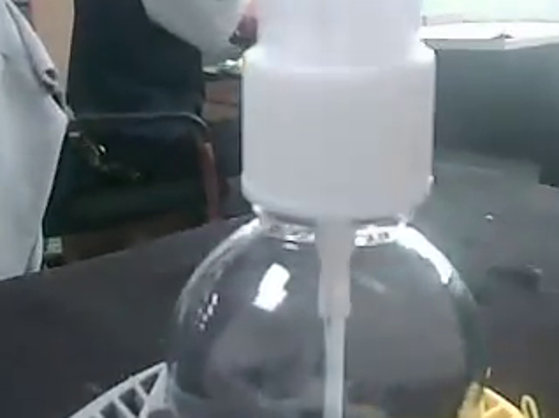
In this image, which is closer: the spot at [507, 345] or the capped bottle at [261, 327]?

capped bottle at [261, 327]

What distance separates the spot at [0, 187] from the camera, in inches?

61

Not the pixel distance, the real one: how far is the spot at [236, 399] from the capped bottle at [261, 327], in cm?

1

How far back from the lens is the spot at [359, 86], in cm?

9

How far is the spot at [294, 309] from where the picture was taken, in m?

0.10

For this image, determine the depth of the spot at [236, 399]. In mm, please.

100

